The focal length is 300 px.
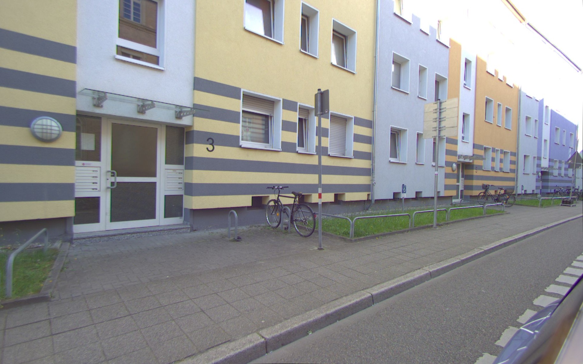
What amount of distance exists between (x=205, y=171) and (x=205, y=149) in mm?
479

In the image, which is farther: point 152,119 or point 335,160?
point 335,160

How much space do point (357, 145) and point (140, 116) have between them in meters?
6.91

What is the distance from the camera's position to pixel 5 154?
4.55 metres

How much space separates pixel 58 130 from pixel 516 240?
33.2ft

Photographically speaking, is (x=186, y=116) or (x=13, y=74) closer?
(x=13, y=74)

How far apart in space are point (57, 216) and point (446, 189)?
14887mm

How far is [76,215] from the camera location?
5525mm

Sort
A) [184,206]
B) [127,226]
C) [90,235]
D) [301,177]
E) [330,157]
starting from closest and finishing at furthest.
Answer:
[90,235] → [127,226] → [184,206] → [301,177] → [330,157]

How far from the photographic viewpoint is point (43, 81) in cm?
481

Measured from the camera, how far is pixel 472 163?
54.7ft

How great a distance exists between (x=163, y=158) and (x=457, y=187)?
14.3 m

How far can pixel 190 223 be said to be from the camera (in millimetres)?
6639

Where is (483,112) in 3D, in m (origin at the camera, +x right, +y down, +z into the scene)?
(11.04, -3.60, 16.95)

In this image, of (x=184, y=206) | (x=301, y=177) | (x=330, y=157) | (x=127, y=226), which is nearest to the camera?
(x=127, y=226)

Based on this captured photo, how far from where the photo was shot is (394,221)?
8.28 metres

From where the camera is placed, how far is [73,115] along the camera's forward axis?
5.08 meters

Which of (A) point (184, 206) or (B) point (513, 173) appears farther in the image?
(B) point (513, 173)

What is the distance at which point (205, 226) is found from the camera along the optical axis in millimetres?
6891

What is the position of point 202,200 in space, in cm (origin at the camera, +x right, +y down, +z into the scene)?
(-188, 47, 669)

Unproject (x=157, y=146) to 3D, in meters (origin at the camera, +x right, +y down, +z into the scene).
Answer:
(-2.73, -0.65, 6.35)

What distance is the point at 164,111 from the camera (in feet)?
20.2

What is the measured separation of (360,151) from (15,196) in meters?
9.01
